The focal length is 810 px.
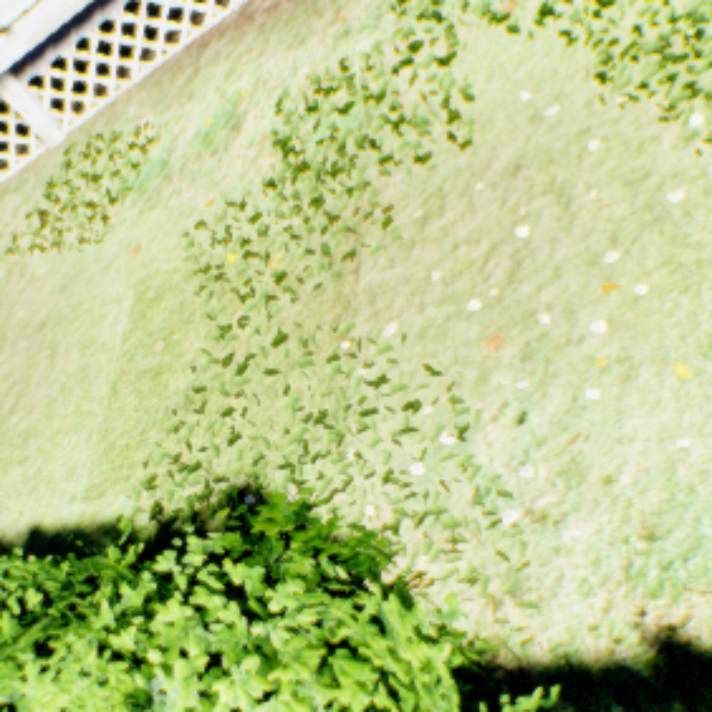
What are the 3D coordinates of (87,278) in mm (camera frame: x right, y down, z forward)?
(-2341, -644, 6830)

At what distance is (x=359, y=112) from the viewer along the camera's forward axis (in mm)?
6377

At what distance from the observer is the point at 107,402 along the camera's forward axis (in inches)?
227

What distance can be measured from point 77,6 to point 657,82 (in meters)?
5.26

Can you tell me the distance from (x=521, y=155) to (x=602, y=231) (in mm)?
890

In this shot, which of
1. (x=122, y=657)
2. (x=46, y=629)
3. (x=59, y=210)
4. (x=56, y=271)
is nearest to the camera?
(x=46, y=629)

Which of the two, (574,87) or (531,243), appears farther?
(574,87)

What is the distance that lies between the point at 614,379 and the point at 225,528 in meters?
2.22

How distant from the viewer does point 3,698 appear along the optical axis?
2.36m

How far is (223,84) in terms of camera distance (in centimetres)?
760

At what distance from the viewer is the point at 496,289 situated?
480 cm

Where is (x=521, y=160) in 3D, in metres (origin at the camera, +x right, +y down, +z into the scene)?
(0.96, -1.15, 5.31)

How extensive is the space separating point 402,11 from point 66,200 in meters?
3.43

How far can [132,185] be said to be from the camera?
7.35 metres

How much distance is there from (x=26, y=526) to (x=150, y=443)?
1122mm

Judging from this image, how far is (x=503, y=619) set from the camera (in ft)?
11.8

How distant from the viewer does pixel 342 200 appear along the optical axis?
587 cm

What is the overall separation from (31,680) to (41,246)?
19.1ft

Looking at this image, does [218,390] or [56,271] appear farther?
[56,271]

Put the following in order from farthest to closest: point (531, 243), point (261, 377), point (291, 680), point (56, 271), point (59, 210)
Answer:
point (59, 210) > point (56, 271) > point (261, 377) > point (531, 243) > point (291, 680)

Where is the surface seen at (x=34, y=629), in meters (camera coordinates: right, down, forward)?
(-1.07, 0.91, 2.48)

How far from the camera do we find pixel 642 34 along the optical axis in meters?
5.49

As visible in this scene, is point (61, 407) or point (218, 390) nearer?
point (218, 390)
